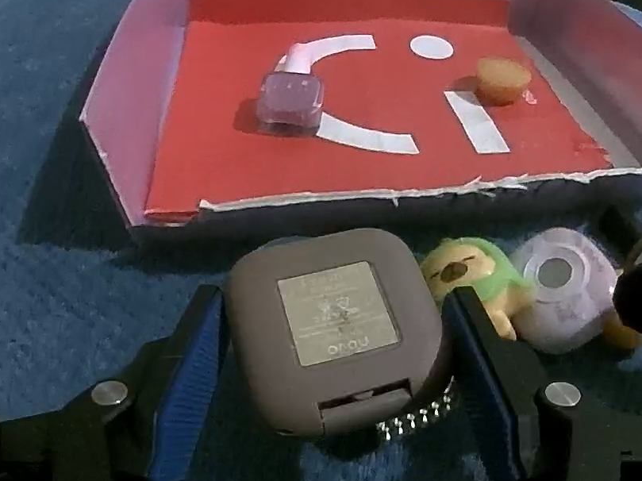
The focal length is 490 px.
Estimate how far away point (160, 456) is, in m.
0.07
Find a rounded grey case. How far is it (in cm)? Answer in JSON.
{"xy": [337, 329], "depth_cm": 10.4}
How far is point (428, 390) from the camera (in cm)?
9.8
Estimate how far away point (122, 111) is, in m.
0.19
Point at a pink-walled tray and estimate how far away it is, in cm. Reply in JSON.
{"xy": [130, 62], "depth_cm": 21.0}
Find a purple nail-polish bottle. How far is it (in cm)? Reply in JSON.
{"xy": [289, 98], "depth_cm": 25.7}
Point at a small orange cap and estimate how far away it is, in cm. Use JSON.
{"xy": [499, 78], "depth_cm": 29.8}
